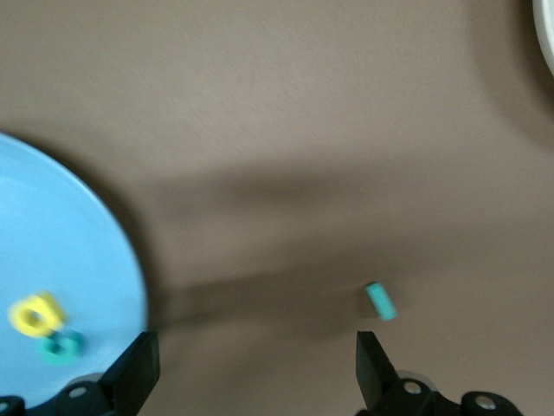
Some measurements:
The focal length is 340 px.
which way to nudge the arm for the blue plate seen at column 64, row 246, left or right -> Left
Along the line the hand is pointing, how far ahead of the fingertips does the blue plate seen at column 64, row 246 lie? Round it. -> Around 5 cm
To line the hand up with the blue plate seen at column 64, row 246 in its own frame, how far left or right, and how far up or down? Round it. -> Left: 12 cm; up: 4 cm
